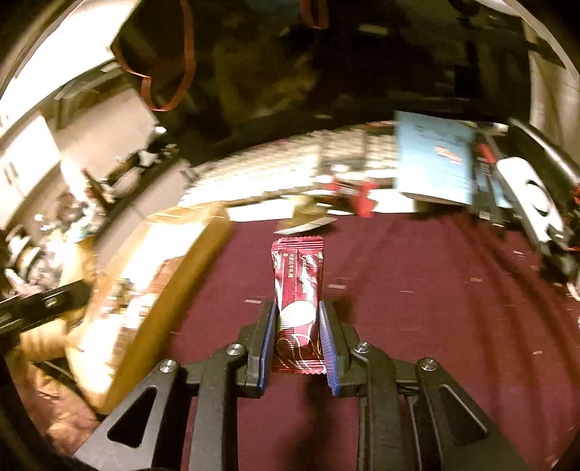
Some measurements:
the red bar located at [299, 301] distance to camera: 12 centimetres
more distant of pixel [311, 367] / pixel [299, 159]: Pixel [299, 159]
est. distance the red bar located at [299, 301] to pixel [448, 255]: 13 centimetres
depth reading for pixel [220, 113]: 35 centimetres
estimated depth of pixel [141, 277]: 31 centimetres
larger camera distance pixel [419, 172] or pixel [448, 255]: Pixel [419, 172]
